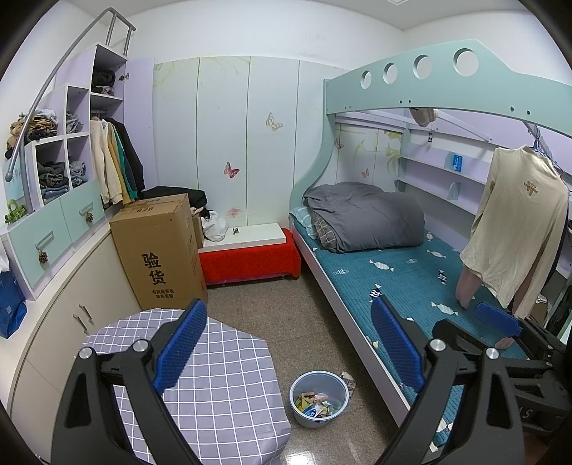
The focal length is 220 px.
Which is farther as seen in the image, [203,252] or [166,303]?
[203,252]

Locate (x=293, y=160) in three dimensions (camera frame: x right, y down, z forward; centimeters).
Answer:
(4.6, -65.6, 174.9)

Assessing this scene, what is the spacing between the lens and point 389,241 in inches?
56.08

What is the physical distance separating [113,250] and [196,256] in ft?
1.862

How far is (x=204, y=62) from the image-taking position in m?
1.194

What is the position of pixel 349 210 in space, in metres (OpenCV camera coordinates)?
(0.416, -0.193, 1.451)

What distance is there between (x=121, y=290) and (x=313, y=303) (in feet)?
4.395

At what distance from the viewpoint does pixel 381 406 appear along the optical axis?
0.820 metres

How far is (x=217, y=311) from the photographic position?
4.919ft

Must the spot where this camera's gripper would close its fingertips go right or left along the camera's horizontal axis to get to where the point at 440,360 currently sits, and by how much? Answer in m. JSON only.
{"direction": "right", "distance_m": 0.057}

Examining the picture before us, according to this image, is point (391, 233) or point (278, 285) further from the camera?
point (278, 285)

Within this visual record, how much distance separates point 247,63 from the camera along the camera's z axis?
1.285 metres

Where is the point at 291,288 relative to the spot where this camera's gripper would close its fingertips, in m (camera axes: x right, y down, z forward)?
(0.025, 0.368, 1.628)

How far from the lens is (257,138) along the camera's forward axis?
5.251 feet

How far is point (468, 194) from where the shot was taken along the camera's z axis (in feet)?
4.103

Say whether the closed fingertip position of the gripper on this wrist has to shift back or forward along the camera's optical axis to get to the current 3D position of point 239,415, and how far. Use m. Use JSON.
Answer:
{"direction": "forward", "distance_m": 0.192}

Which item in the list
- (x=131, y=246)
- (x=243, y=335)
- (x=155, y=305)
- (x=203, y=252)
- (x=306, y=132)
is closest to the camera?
(x=243, y=335)

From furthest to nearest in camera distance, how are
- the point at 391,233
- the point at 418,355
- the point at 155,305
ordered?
the point at 391,233, the point at 155,305, the point at 418,355

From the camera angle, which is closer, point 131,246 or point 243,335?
point 243,335

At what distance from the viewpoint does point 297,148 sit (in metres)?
1.715

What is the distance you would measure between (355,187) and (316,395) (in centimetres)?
158.9

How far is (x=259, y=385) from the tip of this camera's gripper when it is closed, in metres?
0.388

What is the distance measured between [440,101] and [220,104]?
1.472 meters

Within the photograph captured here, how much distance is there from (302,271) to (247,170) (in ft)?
3.287

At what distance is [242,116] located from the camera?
1.490 meters

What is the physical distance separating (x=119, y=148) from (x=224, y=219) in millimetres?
1066

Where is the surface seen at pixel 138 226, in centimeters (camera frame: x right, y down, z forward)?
(-78.8, -6.3, 96.6)
